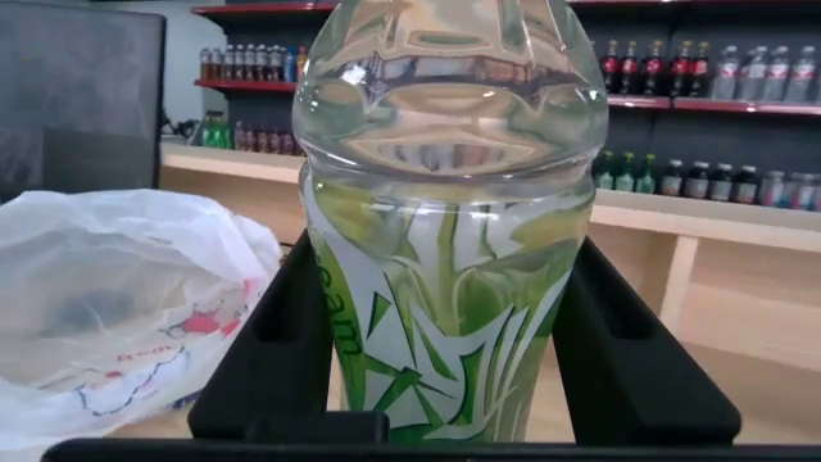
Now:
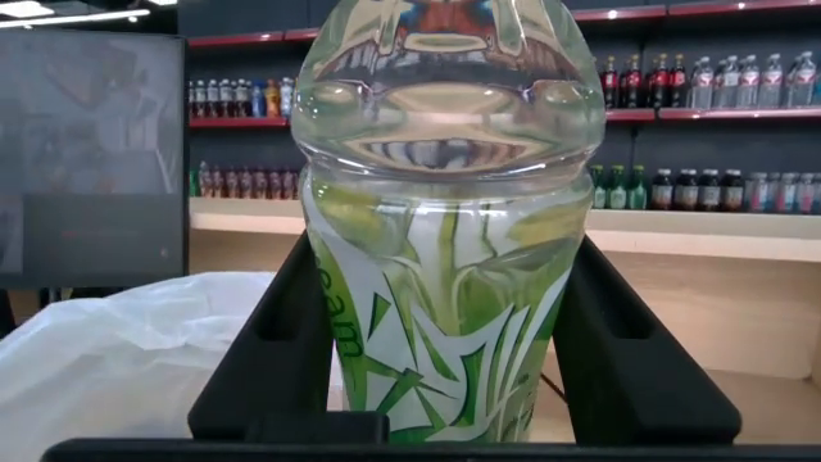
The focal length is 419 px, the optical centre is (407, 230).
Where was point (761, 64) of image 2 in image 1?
[792, 57]
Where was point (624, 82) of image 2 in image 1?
[643, 69]
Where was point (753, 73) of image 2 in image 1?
[781, 66]
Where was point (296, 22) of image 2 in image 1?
out of view
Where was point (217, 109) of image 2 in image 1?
[253, 72]
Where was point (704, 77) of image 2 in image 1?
[728, 68]
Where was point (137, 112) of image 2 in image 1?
[126, 73]
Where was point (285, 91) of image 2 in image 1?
hidden
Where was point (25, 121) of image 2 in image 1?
[48, 75]
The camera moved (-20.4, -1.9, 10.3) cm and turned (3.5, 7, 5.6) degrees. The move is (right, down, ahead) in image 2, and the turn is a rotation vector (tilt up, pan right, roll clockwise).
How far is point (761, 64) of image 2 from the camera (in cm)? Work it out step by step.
In image 1: (792, 57)
Lens distortion: small
Corrected for the turn = (792, 57) rotated by (-3.5, -7, -5.6) degrees = (685, 70)
Shift in x = 685 − 761 = -76 px
Pixels from centre = 685 − 407 = 278 px
Depth = (focal length × move right − pixels from centre × move ahead) ÷ shift = (419 × (-20.4) − 278 × 10.3) ÷ (-76) = (-8547.6 − 2863.4) ÷ (-76) = -11411 ÷ (-76) = 150.1 cm
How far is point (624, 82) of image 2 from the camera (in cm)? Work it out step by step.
In image 1: (643, 69)
Lens distortion: small
Corrected for the turn = (643, 69) rotated by (-3.5, -7, -5.6) degrees = (561, 88)
Shift in x = 561 − 624 = -63 px
Pixels from centre = 561 − 407 = 154 px
Depth = (focal length × move right − pixels from centre × move ahead) ÷ shift = (419 × (-20.4) − 154 × 10.3) ÷ (-63) = (-8547.6 − 1586.2) ÷ (-63) = -10133.8 ÷ (-63) = 160.9 cm
